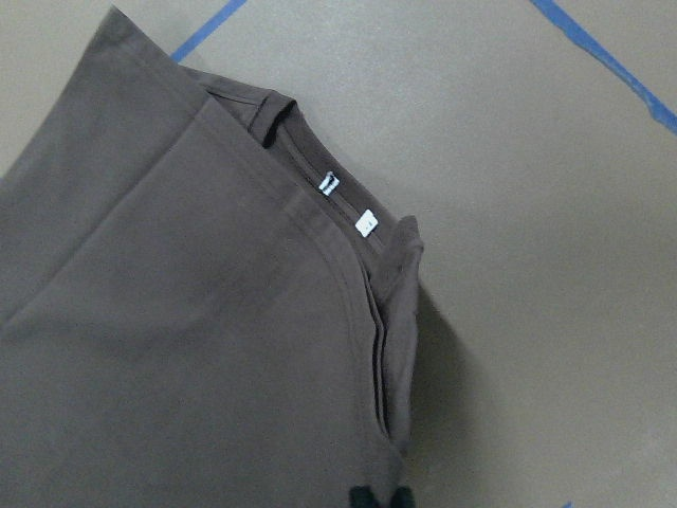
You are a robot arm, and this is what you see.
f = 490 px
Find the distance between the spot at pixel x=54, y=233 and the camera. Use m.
0.36 metres
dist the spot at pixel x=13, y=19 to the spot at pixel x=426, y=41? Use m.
0.36 metres
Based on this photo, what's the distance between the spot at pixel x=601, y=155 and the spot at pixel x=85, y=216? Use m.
0.34 metres
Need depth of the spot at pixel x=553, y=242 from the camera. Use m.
0.28 metres
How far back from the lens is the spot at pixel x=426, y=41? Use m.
0.32 metres
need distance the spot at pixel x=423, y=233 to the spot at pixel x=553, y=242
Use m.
0.07 metres
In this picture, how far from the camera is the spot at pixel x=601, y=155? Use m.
0.28 metres
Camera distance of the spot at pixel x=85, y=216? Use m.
0.35 metres
